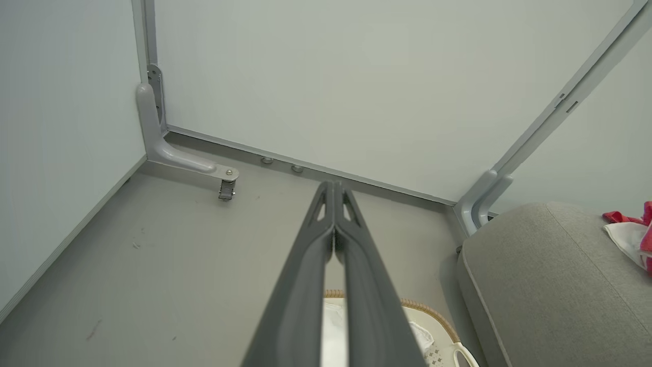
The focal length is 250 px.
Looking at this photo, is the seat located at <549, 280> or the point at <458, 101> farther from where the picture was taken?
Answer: The point at <458, 101>
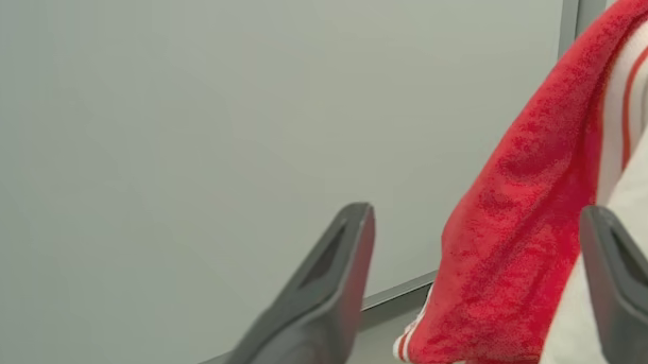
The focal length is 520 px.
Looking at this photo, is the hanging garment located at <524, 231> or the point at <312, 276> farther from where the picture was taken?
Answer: The hanging garment located at <524, 231>
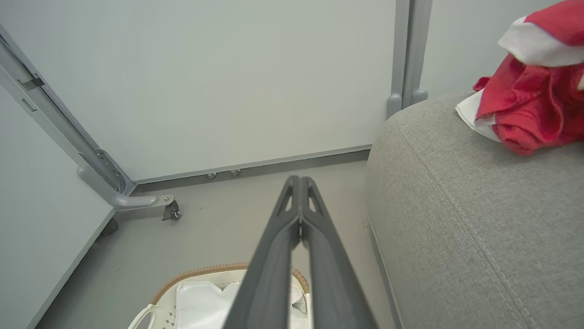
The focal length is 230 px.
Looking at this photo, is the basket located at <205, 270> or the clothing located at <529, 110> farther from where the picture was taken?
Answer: The basket
